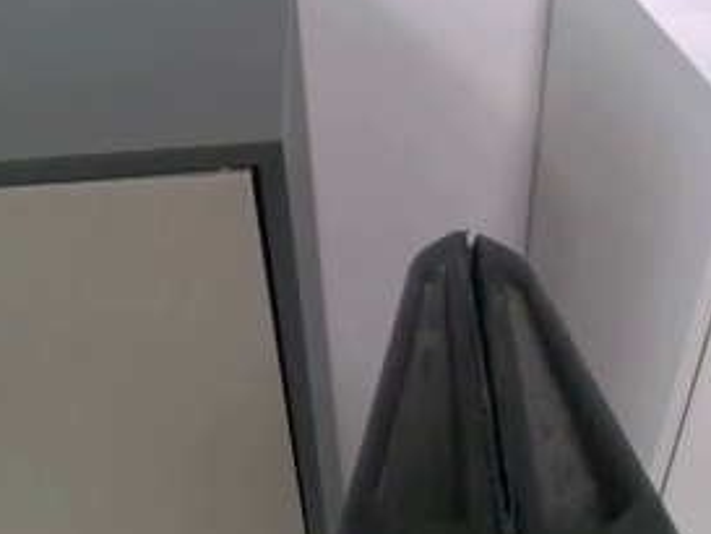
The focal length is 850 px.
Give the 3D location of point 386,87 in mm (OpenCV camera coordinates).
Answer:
(22, -119, 573)

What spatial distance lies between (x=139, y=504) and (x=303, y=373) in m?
0.122

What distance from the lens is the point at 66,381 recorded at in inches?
14.86

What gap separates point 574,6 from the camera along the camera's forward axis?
19.00 inches

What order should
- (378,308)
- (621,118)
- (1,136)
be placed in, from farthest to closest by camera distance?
(378,308) > (621,118) > (1,136)

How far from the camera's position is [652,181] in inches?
14.93

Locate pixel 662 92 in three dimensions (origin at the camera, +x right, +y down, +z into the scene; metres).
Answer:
(0.131, -0.074, 0.359)

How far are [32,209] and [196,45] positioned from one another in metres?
0.103

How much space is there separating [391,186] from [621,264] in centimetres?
22.0

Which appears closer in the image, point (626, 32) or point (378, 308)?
point (626, 32)

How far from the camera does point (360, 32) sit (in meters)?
0.548

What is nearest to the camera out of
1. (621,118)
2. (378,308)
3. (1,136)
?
(1,136)

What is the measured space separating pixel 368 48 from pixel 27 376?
302 millimetres

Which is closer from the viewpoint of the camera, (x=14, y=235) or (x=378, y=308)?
(x=14, y=235)

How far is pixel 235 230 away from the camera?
1.085 feet

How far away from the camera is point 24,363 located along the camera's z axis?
0.369m

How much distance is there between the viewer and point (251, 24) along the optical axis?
0.388 metres

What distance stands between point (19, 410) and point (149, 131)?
154 millimetres

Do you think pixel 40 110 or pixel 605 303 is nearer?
pixel 40 110

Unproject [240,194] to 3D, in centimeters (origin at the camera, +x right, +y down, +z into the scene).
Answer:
(-4.2, -2.7, 32.0)

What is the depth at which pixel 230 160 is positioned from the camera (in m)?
0.311

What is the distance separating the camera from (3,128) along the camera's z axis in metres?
0.322

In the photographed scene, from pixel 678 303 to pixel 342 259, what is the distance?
33.7 centimetres
